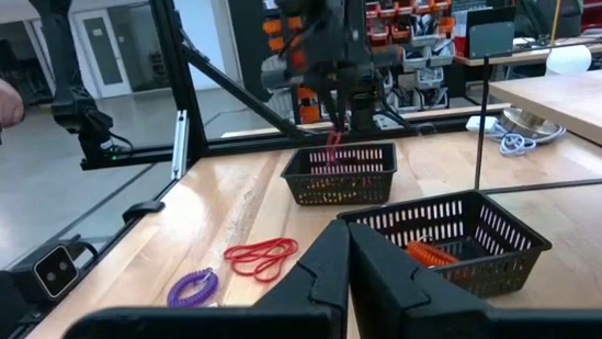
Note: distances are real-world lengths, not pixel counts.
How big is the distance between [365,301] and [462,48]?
7.871 feet

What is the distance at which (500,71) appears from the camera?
225.0cm

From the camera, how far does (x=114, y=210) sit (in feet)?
8.58

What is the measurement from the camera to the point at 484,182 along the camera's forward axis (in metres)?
0.50

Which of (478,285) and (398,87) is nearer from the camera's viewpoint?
(478,285)

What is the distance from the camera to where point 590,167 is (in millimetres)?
493

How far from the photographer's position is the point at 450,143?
65.7cm

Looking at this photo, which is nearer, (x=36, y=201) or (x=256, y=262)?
(x=256, y=262)

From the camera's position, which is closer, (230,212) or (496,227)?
(496,227)

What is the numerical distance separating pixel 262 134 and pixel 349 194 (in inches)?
14.62

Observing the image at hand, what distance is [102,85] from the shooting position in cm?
456.0

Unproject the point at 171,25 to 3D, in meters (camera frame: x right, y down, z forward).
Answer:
(-0.250, -0.277, 0.692)

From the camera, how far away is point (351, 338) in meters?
0.28

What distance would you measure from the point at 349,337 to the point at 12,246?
2773 millimetres

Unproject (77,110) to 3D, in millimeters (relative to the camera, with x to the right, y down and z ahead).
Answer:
(-462, -122, 742)

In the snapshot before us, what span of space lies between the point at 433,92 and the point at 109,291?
222.0 cm

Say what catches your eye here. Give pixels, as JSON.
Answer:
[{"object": "red rubber band", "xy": [333, 146]}]

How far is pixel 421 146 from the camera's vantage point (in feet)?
2.19
